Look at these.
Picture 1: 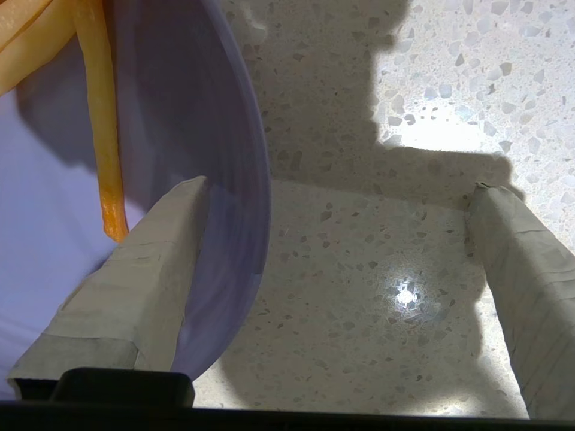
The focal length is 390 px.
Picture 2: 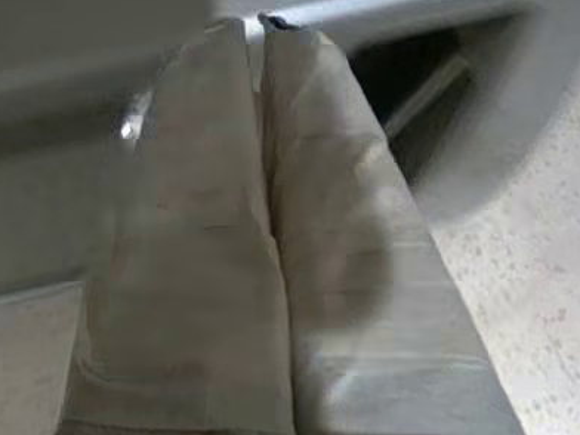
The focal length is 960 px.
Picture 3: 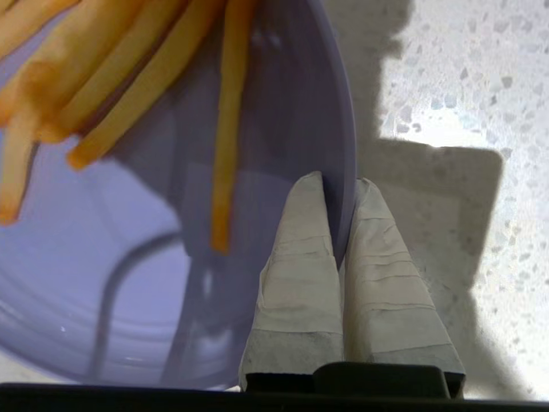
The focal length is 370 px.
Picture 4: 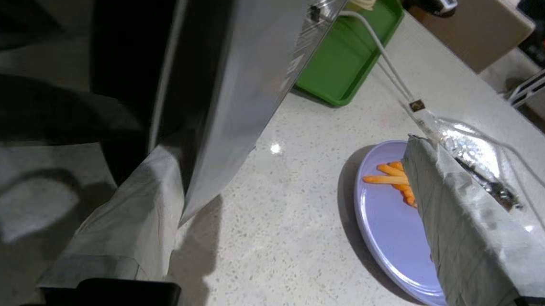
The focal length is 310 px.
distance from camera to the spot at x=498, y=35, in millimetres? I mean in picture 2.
Approx. 193 millimetres
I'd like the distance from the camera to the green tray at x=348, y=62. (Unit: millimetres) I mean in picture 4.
Approx. 436 millimetres
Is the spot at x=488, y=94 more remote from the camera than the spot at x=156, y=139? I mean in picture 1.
No
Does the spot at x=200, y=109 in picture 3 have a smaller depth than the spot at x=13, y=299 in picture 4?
Yes
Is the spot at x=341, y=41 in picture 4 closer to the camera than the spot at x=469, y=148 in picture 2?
No
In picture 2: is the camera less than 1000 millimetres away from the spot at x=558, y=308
Yes
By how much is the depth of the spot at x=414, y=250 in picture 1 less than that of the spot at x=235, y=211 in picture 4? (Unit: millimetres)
140 millimetres
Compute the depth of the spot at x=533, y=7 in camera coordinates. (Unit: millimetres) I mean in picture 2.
Approx. 185 millimetres
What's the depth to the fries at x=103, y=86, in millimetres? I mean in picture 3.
Approx. 162 millimetres
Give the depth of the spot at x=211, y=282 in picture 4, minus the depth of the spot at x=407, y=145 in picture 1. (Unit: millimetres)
114 millimetres
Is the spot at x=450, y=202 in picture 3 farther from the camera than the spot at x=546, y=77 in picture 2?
No
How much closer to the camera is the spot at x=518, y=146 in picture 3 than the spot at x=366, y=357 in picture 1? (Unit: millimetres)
33 millimetres
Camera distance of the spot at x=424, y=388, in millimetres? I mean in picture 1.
Approx. 156 millimetres
